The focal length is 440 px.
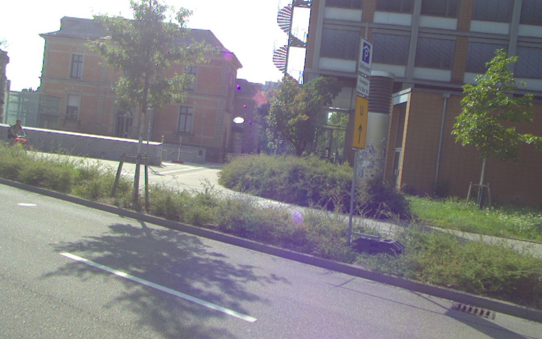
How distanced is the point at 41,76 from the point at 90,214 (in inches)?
1721

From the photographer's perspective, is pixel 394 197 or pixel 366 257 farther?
pixel 394 197

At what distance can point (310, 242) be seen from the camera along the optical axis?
25.5 ft

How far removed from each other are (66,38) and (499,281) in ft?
159

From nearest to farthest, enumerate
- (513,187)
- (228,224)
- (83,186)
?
(228,224) < (83,186) < (513,187)

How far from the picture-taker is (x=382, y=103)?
13.7m

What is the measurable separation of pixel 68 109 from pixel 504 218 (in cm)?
4420

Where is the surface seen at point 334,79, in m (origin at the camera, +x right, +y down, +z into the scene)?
(4.10, -5.56, 28.59)

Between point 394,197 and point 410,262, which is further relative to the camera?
point 394,197

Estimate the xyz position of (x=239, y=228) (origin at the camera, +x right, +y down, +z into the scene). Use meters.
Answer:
(-0.62, 1.11, 8.64)

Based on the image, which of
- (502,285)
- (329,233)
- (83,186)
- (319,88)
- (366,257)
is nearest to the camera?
(502,285)

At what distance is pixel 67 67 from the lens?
4615 cm

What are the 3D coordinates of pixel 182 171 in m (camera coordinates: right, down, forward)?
(-4.98, 0.12, 24.67)

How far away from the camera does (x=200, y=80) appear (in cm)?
4511

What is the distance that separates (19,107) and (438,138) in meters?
33.8

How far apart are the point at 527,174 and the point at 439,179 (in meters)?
3.68

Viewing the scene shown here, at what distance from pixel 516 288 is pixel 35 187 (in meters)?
11.1

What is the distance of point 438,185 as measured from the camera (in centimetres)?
2013

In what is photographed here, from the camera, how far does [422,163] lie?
20366 mm

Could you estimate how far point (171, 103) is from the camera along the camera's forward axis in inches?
434

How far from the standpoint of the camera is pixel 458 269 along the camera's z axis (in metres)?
6.65

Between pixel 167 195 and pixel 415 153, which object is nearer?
pixel 167 195

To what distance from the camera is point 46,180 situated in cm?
1198
